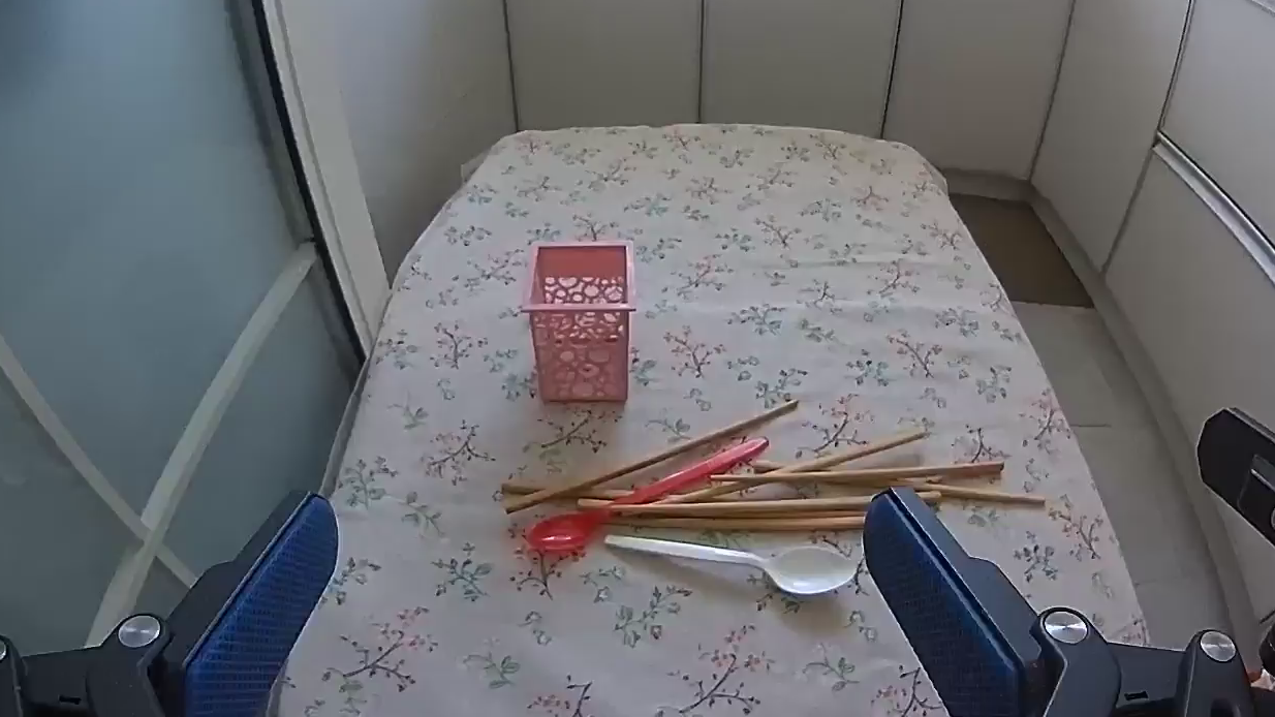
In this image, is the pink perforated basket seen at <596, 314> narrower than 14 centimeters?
Yes
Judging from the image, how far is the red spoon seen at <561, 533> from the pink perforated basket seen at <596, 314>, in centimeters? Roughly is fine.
15 centimeters
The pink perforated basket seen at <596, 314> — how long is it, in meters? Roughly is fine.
0.12 meters
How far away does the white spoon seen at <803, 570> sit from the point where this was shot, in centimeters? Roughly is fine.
37 centimeters
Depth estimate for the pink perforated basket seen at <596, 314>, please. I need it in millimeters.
438 millimeters
